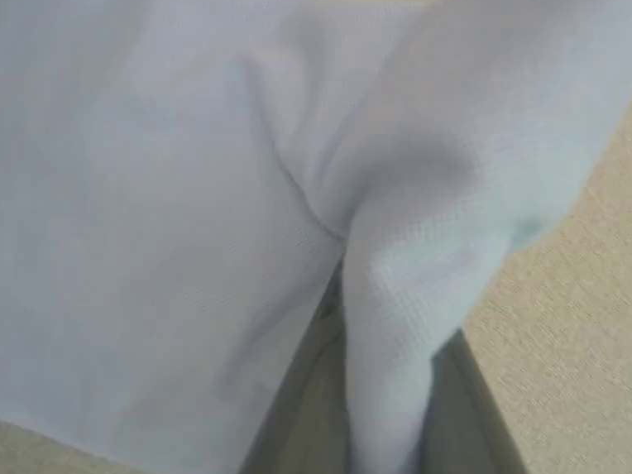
- If I drew a straight line from point (x=600, y=184) to point (x=77, y=461), how long would it be (millimetres)?
= 315
- Please tell me whether point (x=528, y=304) or point (x=77, y=461) is farther from the camera.
= point (x=528, y=304)
- Estimate how far point (x=605, y=460) lies from point (x=586, y=321) in the physical scene. (in millimetres)
= 88
- Now find how far point (x=555, y=338) is from point (x=528, y=304). (in millimetres)
= 29
- Find the distance between point (x=600, y=184) and the camera. (in millimetres)
= 247
- Can you tell how far point (x=555, y=338) is from the camera (millimetres)?
= 225
